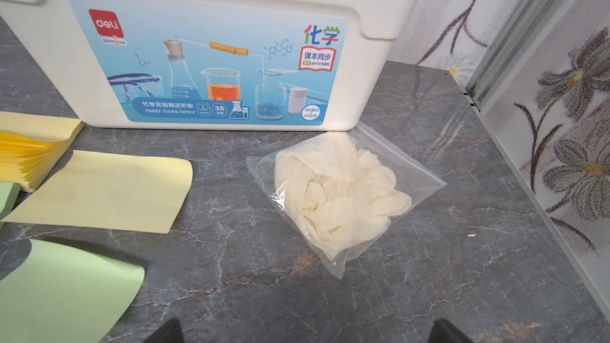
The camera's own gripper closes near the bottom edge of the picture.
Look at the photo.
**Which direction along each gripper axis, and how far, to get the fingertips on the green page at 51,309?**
Left by 15.5 cm, then down by 4.1 cm, then forward by 4.2 cm.

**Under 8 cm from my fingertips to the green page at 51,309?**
No.

